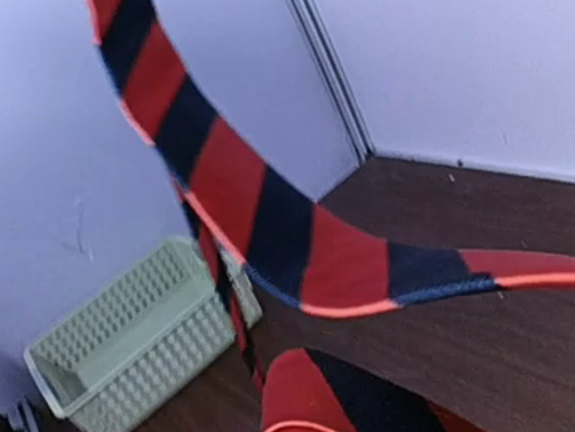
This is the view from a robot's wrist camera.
What's the z-distance of point (x=148, y=176) from the camera?
a) 1.138 m b) 0.371 m c) 0.783 m d) 0.539 m
Answer:
c
How far away does point (x=249, y=119) sit from the point where this was shot?
a) 0.862 m b) 3.035 m c) 0.459 m d) 1.617 m
Answer:
a
distance camera point (x=558, y=224)
a) 1.194 m b) 0.599 m
Answer:
b
If I'm looking through this camera, how far away is point (x=90, y=61)?
a) 1.368 m b) 0.700 m
Answer:
b
How far away does point (x=87, y=138) sit from the point where this was shot?
a) 1.534 m b) 0.721 m c) 3.265 m
Answer:
b
What's the 3D distance point (x=249, y=119) to point (x=82, y=95)?
a) 0.116 m b) 0.273 m c) 0.178 m
Answer:
b
How far away does point (x=460, y=191) sit from the point where this was shot?
a) 2.949 m b) 1.864 m c) 1.178 m d) 0.745 m
Answer:
d
